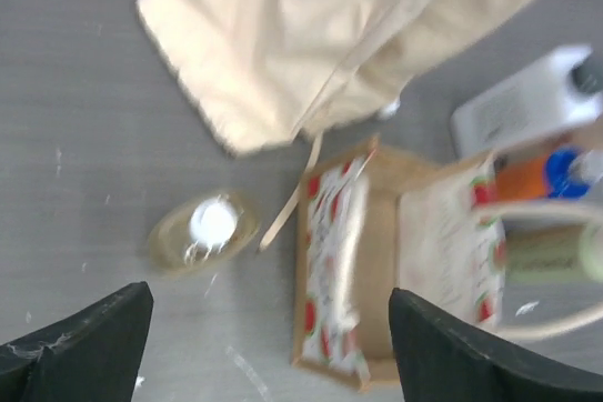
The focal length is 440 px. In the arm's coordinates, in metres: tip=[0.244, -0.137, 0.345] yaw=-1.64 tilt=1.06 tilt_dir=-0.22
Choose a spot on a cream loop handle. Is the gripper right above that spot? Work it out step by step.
Cream loop handle: at (565, 210)
Going straight down, the gripper lands at: (192, 309)
Offset right in the picture ≈ 0.372 m
Offset up in the picture ≈ 0.104 m
Picture right, in the arm's axes = (cos(yaw), sin(yaw)) = (cos(-1.64), sin(-1.64)) = (-0.069, -0.998)
Picture up, in the arm's axes = (-sin(yaw), cos(yaw)) = (0.998, -0.069)
Move = offset right · picture right + offset up · picture up = 0.372 · (-0.069, -0.998) + 0.104 · (0.998, -0.069) = (0.078, -0.378) m
New position = tip + move = (0.244, -0.137) + (0.078, -0.378) = (0.322, -0.515) m
Length of the move = √(0.078² + (-0.378)²) = 0.386 m
Lined up (within 0.02 m)? 0.386 ≥ 0.02, so no
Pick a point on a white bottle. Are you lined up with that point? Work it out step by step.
White bottle: at (555, 96)
Going straight down, the gripper lands at: (192, 309)
Offset right in the picture ≈ 0.335 m
Offset up in the picture ≈ 0.211 m
Picture right, in the arm's axes = (cos(yaw), sin(yaw)) = (cos(-1.64), sin(-1.64)) = (-0.069, -0.998)
Picture up, in the arm's axes = (-sin(yaw), cos(yaw)) = (0.998, -0.069)
Move = offset right · picture right + offset up · picture up = 0.335 · (-0.069, -0.998) + 0.211 · (0.998, -0.069) = (0.187, -0.349) m
New position = tip + move = (0.244, -0.137) + (0.187, -0.349) = (0.431, -0.486) m
Length of the move = √(0.187² + (-0.349)²) = 0.396 m
Lined up (within 0.02 m)? 0.396 ≥ 0.02, so no
